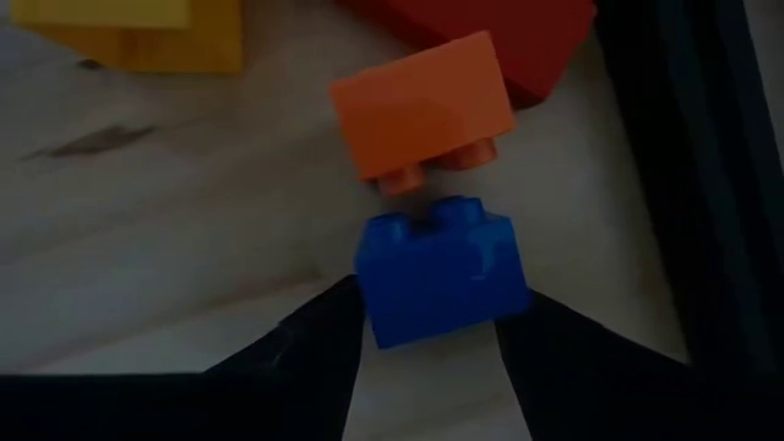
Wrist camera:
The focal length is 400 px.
If you faced the camera, which of your ears, right or left, would be farther from the red block at (531, 47)?
right
Suppose a robot drags the red block at (531, 47) a little to the right. Relative to the image, is that toward the centre or away from the centre?
away from the centre
If I tell you to grab whichever is farther right in the image, which do you take, the yellow block at (141, 28) or the small blue block at (441, 281)?
the small blue block
If someone who confuses left with right were asked to point at the object on the right here, which would they point at, the orange block at (423, 108) or the yellow block at (141, 28)?
the yellow block
